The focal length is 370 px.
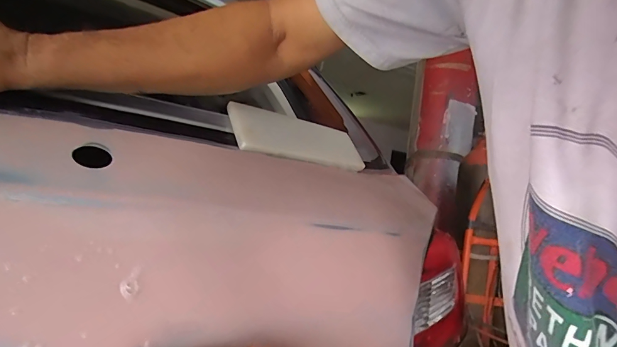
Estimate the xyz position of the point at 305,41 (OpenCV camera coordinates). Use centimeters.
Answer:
(-0.3, -13.2, 36.6)

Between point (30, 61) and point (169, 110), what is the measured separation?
13.1 centimetres

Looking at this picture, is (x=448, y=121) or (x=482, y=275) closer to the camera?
(x=482, y=275)

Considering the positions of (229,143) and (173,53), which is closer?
(173,53)

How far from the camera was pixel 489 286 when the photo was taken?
161.4 centimetres

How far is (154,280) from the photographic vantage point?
0.270 metres

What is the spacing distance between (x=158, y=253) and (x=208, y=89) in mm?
177

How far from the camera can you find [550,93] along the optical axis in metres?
0.194

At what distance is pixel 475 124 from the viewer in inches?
78.02

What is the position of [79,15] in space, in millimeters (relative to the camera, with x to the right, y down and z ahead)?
(-476, -328, 762)

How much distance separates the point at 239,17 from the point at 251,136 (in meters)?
0.124

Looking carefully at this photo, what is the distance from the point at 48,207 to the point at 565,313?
1.062 feet

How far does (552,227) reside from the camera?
199mm

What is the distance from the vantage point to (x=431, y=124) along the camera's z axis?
204.0cm

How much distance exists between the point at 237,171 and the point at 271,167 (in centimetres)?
5.8

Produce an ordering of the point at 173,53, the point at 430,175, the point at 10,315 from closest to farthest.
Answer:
the point at 10,315, the point at 173,53, the point at 430,175

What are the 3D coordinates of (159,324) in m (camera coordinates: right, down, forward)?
(-0.108, 0.109, 0.267)

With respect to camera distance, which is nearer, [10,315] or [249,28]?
[10,315]

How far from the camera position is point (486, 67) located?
26.8cm

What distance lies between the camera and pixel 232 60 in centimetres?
36.3

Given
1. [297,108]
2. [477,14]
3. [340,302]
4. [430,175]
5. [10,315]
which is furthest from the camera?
[430,175]

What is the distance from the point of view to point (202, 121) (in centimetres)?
41.1

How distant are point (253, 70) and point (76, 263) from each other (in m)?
0.239
